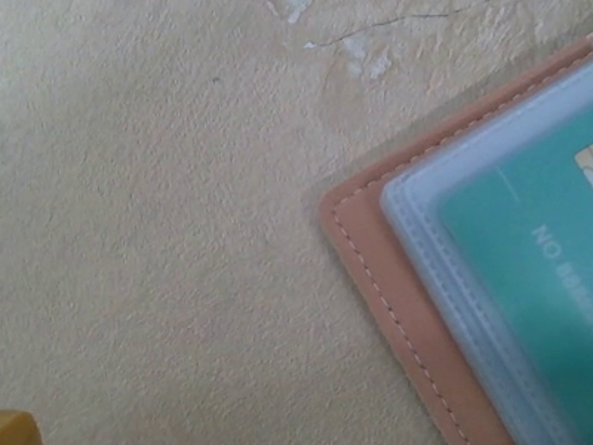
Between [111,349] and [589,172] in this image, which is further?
[111,349]

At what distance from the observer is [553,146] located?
10.1cm

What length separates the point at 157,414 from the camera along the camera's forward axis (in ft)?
0.380

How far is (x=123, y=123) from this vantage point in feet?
0.406

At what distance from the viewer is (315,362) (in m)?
0.112

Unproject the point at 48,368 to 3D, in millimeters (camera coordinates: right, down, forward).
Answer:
(-51, 30, 121)

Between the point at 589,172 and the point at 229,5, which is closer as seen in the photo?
the point at 589,172

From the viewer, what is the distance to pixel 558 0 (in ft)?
0.363

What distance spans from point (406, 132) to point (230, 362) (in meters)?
0.057

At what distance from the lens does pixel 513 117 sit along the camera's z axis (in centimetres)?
10.5

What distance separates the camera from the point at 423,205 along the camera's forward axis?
4.19 inches

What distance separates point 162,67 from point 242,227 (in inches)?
1.53

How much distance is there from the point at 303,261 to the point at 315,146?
0.023 metres

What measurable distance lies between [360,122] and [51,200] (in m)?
0.068

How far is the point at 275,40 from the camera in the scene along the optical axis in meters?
0.120

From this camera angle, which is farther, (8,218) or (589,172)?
(8,218)

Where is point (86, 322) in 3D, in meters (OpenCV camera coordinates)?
(-0.043, 0.021, 0.121)

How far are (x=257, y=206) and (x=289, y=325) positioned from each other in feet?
0.080

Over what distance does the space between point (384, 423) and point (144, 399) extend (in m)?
0.048

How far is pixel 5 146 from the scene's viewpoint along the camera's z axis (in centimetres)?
12.8

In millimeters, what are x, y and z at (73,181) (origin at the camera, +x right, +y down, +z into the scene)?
(-47, -9, 124)
